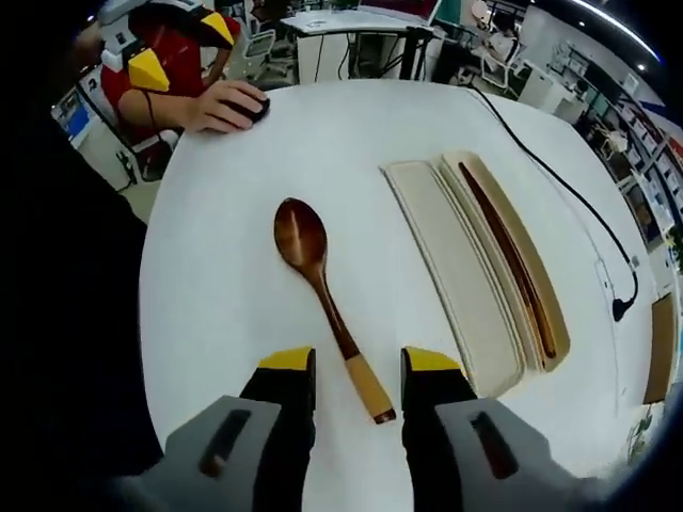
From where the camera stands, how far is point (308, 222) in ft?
0.574

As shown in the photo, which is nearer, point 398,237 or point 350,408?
point 350,408

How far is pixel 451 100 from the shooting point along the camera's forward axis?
1.065 ft

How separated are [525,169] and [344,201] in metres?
0.284

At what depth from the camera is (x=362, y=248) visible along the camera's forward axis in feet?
0.595

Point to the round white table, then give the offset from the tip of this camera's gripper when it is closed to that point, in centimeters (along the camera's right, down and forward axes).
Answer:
[213,267], offset (-13.1, -4.0, 3.9)

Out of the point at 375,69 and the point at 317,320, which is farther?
the point at 375,69

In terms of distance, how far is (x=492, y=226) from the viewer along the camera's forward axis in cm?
18.8

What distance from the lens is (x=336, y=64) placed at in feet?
4.554

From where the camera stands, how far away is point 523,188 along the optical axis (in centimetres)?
23.1

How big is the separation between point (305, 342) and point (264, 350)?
32 mm

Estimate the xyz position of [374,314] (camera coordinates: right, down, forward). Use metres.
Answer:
(0.015, 0.047, 0.158)

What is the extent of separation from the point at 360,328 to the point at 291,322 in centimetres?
4.9

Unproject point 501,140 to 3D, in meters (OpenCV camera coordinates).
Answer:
(0.240, -0.178, 0.279)

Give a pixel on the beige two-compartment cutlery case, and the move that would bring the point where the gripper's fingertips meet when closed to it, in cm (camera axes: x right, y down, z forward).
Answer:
[454,272], offset (7.1, -3.6, 4.5)

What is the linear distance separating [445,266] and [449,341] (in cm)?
6.2

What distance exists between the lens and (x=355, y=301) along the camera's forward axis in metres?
0.162

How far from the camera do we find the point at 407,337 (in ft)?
0.495

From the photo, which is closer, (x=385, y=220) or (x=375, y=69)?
(x=385, y=220)

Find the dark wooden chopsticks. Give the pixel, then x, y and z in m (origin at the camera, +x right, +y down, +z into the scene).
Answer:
(512,256), at (0.149, 0.007, 0.174)
